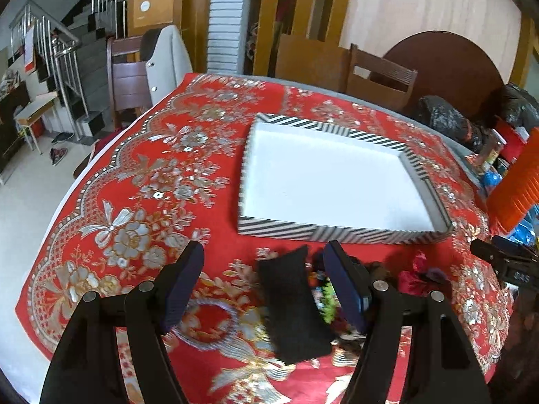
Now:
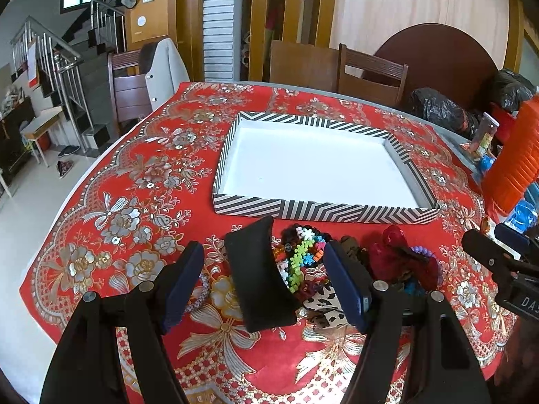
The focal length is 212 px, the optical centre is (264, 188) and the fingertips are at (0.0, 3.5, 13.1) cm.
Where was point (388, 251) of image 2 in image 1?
[414, 277]
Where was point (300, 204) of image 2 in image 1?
[334, 229]
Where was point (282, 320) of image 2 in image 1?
[315, 350]
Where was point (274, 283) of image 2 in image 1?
[305, 311]
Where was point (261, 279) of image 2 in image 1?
[292, 307]
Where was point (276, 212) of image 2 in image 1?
[307, 235]
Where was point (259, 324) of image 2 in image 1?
[290, 352]
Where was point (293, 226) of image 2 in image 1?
[322, 249]
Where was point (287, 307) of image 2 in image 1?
[319, 334]
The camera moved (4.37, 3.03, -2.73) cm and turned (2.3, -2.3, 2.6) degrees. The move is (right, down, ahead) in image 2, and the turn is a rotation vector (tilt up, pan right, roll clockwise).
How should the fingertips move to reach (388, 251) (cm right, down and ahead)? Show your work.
In image 1: (414, 277)
Lens distortion: too large to triangulate
Estimated depth ≈ 19.1 cm
Right of the camera ≈ 13.2 cm
Down from the camera ≈ 6.7 cm
From the fingertips = (right, down, depth) - fingertips = (13.2, 6.7, 19.1) - (0.0, 3.5, 13.1) = (13.2, 3.2, 6.0) cm
Would the fingertips close on that exact spot? no
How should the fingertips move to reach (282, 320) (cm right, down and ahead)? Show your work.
In image 1: (315, 350)
Lens distortion: too large to triangulate
Estimated depth ≈ 15.5 cm
Right of the camera ≈ 1.5 cm
Down from the camera ≈ 11.3 cm
From the fingertips = (right, down, depth) - fingertips = (1.5, 11.3, 15.5) - (0.0, 3.5, 13.1) = (1.5, 7.8, 2.4) cm
Would the fingertips close on that exact spot? no
